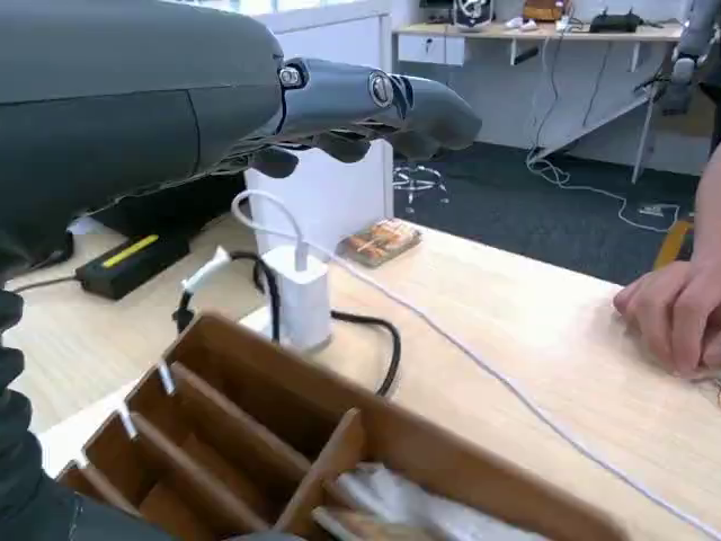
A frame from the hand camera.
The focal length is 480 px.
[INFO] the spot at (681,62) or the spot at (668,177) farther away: spot at (668,177)
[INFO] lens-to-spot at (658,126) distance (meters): 1.89
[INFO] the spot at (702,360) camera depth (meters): 0.35
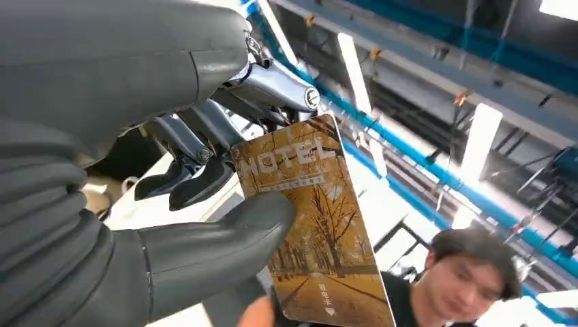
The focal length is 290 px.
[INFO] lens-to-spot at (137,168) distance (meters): 0.71
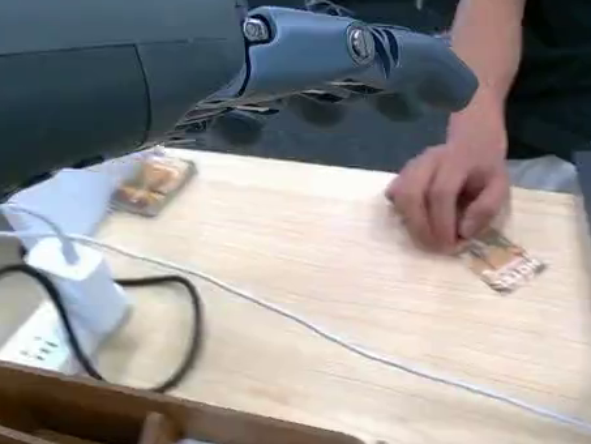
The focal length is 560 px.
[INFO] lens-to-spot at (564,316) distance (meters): 0.39
